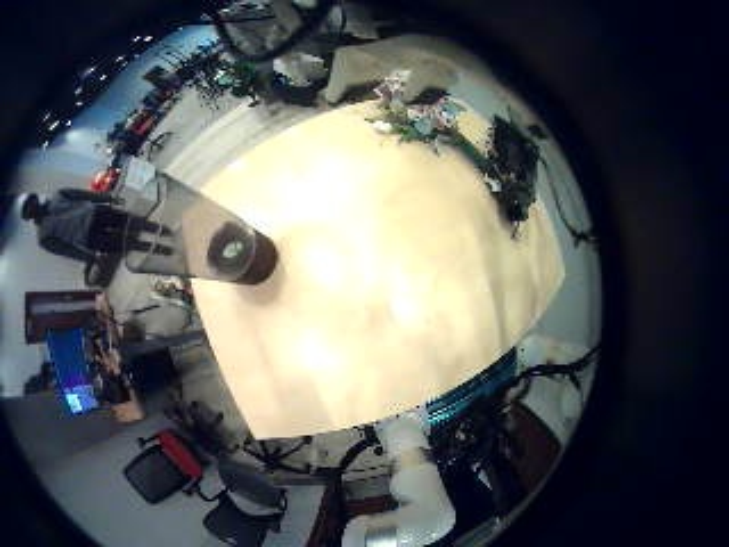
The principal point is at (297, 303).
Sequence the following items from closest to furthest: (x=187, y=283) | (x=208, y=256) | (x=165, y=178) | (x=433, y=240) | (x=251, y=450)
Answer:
(x=165, y=178)
(x=208, y=256)
(x=433, y=240)
(x=187, y=283)
(x=251, y=450)

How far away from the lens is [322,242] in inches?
13.06

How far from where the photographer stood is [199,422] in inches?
56.87

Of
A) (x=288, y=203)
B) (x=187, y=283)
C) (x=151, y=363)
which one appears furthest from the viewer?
(x=151, y=363)

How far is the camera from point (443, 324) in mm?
266

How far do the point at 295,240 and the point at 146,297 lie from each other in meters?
2.174

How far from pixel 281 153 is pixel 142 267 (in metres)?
0.425

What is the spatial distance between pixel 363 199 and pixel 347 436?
1443mm

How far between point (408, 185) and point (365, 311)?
11.25 inches

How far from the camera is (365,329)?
0.313 metres

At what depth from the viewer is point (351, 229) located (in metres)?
0.313

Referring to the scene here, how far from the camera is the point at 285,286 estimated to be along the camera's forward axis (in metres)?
0.358

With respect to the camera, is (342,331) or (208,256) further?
(342,331)

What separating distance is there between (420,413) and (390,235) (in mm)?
412

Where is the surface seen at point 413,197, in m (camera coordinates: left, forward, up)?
(-0.240, 0.270, 0.219)

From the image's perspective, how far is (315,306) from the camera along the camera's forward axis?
1.119ft

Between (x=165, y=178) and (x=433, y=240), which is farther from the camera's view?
(x=433, y=240)

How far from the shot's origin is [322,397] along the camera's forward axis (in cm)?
34.3

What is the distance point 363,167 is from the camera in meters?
0.296

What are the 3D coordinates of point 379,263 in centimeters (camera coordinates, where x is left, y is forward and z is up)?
(-15.7, 30.1, 7.6)

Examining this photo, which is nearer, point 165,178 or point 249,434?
point 165,178

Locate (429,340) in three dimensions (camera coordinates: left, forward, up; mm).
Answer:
(-258, 276, -73)

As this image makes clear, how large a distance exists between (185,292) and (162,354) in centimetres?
102.9
